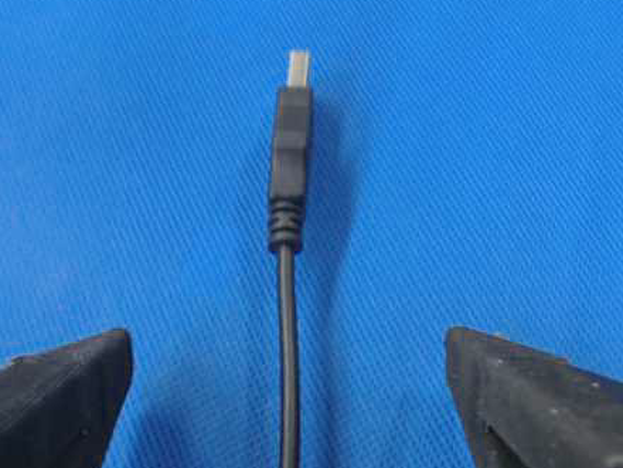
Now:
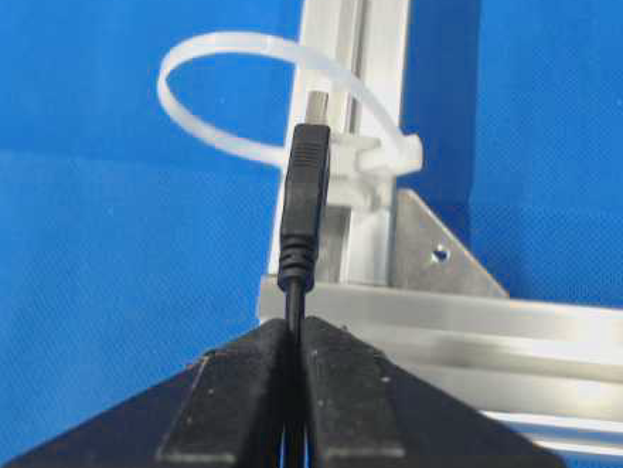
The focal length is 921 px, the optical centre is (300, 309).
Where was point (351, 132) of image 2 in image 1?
out of view
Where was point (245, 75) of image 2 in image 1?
out of view
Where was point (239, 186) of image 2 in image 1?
out of view
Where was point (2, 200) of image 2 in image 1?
out of view
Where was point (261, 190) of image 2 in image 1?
out of view
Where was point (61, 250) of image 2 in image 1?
out of view
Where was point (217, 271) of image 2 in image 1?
out of view
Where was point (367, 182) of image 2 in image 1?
out of view
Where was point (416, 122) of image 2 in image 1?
out of view
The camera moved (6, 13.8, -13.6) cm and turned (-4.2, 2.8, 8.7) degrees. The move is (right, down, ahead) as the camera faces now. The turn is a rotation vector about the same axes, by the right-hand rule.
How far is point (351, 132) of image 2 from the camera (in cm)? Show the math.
In image 1: out of view, so can't triangulate
Depth ≈ 24.2 cm
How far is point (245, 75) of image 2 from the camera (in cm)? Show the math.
In image 1: out of view, so can't triangulate
Depth ≈ 28.1 cm
